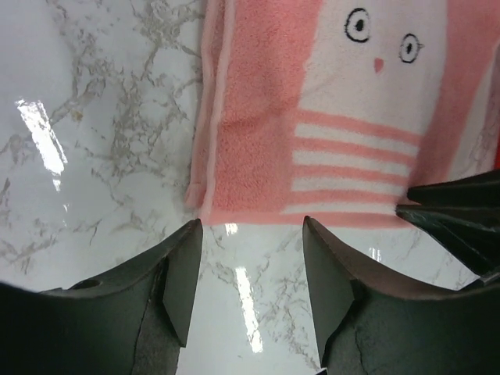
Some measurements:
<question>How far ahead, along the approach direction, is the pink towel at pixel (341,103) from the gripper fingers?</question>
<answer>9.6 centimetres</answer>
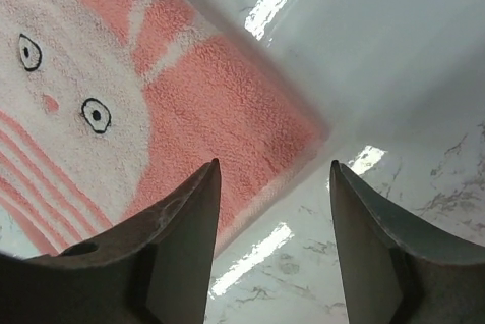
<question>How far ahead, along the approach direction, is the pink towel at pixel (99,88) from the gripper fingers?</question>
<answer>6.8 centimetres</answer>
